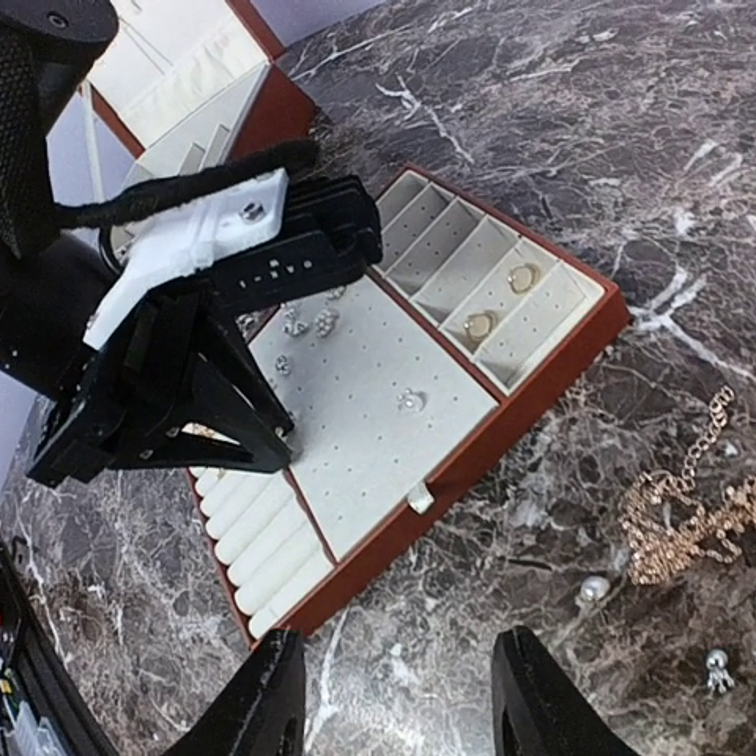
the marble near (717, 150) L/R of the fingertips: right
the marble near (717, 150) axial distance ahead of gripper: 165mm
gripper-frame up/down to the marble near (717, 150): up 95mm
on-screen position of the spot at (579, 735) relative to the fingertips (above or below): below
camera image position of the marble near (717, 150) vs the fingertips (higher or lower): higher
